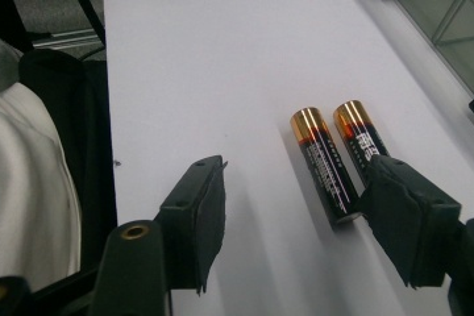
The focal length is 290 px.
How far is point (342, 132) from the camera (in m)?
0.13
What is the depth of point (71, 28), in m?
1.17
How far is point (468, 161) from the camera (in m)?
0.13
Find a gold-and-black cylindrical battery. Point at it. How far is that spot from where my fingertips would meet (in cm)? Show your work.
Where the fingertips would meet: at (294, 174), depth ~ 11.2 cm
Gold-and-black cylindrical battery: at (329, 174), depth ~ 11.2 cm
Ahead = object depth - fingertip depth = 11.2 - 11.2 = 0.0 cm
Right of the fingertips ~ 1.4 cm
Down from the fingertips ~ 0.0 cm
Straight-line distance = sqrt(ahead**2 + right**2 + down**2) = sqrt(0.0**2 + 1.4**2 + 0.0**2) = 1.4 cm
